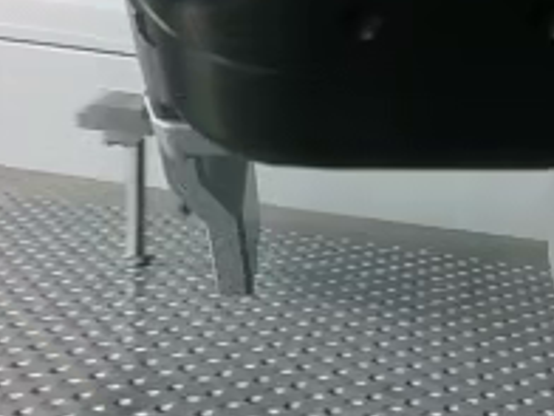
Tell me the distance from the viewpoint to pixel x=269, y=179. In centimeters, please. Depth: 119.4 centimeters.
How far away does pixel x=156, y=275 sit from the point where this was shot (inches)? Roughly 22.2 inches from the viewpoint.
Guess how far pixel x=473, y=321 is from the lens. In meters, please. 0.535 meters.
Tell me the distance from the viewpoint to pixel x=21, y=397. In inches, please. It's roughly 16.5 inches from the lens.
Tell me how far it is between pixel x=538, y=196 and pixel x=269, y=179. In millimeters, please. Looks like 366 millimeters.
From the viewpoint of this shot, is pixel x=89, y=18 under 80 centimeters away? No.
